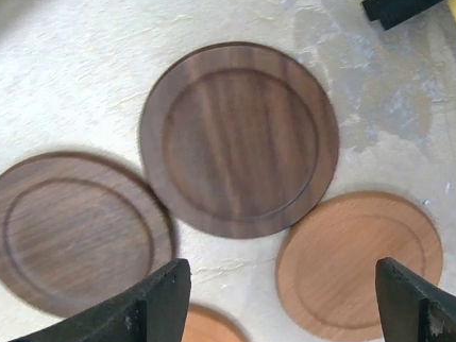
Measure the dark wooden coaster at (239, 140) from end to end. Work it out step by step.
True size ≈ 8.8 cm
Endpoints: (143, 156), (336, 124)
Size in the image = √((336 − 143)² + (156 − 124)²) = 196 px
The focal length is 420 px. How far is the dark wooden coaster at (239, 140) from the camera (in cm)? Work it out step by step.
Depth = focal length × true size / size in the image = 420 × 8.8 / 196 = 18.9 cm
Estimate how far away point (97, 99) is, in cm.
18.0
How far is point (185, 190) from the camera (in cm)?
19.4
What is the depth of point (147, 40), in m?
0.17
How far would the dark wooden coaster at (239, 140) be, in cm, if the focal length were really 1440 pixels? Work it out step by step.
Depth = focal length × true size / size in the image = 1440 × 8.8 / 196 = 64.7 cm
